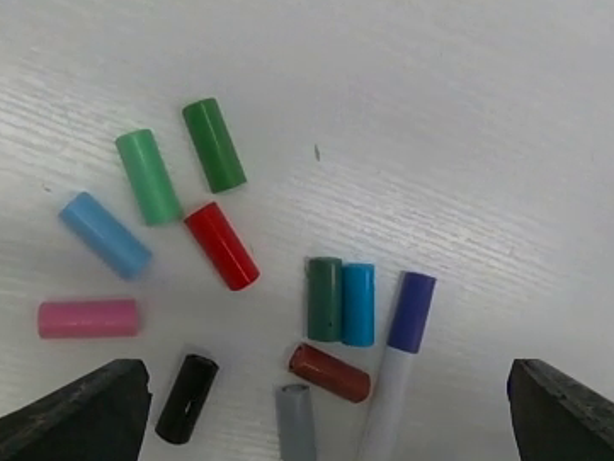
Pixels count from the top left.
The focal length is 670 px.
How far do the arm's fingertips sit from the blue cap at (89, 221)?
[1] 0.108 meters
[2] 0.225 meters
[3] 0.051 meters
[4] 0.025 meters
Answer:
[1]
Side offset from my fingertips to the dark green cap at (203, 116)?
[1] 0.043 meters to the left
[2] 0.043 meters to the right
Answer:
[1]
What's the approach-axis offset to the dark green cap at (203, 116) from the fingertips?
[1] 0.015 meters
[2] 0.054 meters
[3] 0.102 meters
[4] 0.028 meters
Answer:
[3]
